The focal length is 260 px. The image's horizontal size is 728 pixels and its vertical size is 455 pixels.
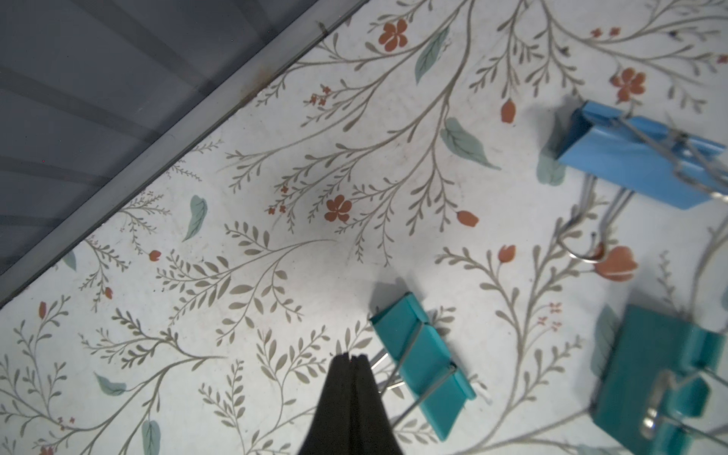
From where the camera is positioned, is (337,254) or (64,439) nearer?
(337,254)

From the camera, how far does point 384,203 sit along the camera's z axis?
13.3cm

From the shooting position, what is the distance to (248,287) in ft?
0.48

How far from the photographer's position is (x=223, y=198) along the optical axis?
153mm

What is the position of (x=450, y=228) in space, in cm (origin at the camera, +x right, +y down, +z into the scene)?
(4.8, 0.3, 12.6)

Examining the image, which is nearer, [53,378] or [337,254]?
[337,254]

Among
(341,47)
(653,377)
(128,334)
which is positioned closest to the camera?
(653,377)

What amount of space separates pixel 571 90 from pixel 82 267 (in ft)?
1.00

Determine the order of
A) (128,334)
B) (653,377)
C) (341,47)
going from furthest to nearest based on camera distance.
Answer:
(128,334), (341,47), (653,377)

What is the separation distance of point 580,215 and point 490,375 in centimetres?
7.9

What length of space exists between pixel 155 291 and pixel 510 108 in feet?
0.73

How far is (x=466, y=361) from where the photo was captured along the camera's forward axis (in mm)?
121

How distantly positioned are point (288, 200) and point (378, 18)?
105 mm

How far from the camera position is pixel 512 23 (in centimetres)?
12.3

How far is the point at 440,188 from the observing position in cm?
12.7

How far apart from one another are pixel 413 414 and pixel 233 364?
3.99 inches

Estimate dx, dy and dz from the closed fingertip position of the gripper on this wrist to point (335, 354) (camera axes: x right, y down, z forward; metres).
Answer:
(-0.010, 0.014, 0.040)

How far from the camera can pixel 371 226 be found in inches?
5.27

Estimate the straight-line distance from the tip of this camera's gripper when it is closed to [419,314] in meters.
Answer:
0.04

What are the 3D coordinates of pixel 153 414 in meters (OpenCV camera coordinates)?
(-0.122, 0.110, 0.157)

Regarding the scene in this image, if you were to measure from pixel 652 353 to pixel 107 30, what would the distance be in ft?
0.90

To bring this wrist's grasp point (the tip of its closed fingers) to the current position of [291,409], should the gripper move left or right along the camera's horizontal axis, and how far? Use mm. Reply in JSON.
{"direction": "left", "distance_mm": 34}

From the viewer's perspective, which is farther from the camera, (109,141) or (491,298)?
(109,141)

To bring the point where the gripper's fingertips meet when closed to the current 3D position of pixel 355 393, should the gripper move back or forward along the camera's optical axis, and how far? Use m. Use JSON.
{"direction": "back", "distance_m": 0.022}

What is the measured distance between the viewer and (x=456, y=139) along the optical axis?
127mm

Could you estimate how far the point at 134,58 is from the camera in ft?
0.47

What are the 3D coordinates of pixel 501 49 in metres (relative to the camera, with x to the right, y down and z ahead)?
(0.073, -0.078, 0.124)
